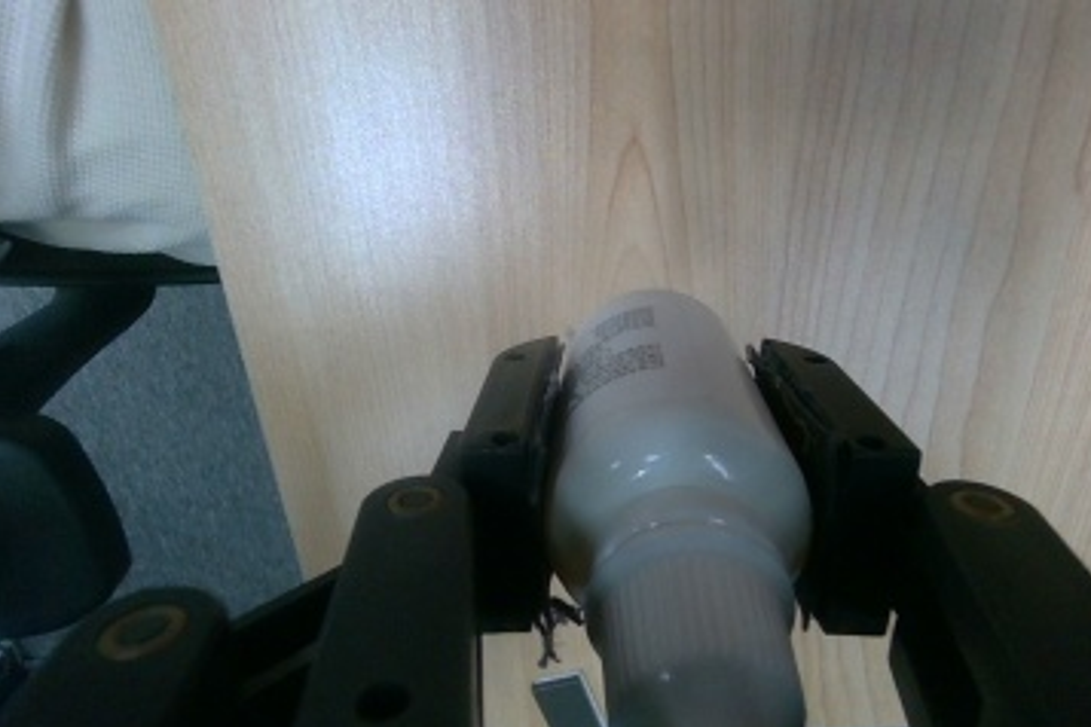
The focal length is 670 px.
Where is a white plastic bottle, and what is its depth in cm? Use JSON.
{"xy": [679, 496], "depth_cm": 7.1}
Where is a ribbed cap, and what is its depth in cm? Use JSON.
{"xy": [689, 591], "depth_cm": 6.2}
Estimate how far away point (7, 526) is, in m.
0.230
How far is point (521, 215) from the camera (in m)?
0.193
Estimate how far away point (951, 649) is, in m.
0.062
